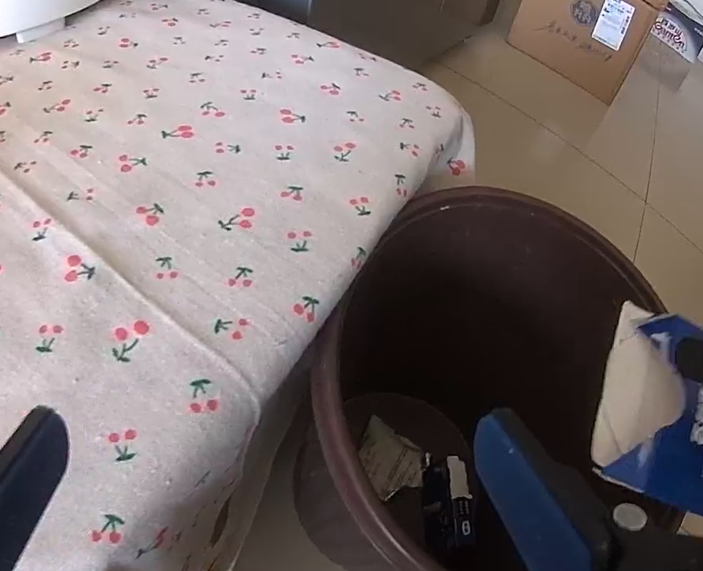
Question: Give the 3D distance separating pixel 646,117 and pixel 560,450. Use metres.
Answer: Just about 1.178 m.

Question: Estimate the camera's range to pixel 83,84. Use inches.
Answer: 10.4 in.

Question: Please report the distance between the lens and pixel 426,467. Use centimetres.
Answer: I'd say 48.6 cm.

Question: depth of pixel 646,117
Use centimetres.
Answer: I'd estimate 116.0 cm.

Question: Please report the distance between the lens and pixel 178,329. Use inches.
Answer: Depth: 7.1 in.

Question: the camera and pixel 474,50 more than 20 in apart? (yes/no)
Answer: Yes.

